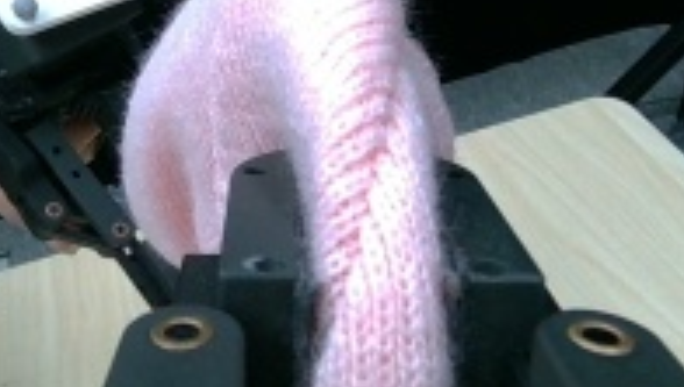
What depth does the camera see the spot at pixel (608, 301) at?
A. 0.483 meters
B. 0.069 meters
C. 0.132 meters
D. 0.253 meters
A. 0.483 meters
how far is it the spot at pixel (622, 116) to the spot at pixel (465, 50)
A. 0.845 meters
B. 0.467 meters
A. 0.845 meters
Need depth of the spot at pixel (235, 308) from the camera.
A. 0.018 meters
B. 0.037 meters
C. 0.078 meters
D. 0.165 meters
C. 0.078 meters
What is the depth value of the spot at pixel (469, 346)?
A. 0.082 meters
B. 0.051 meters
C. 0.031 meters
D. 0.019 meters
A. 0.082 meters
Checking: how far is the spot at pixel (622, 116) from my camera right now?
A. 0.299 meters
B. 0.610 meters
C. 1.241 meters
B. 0.610 meters
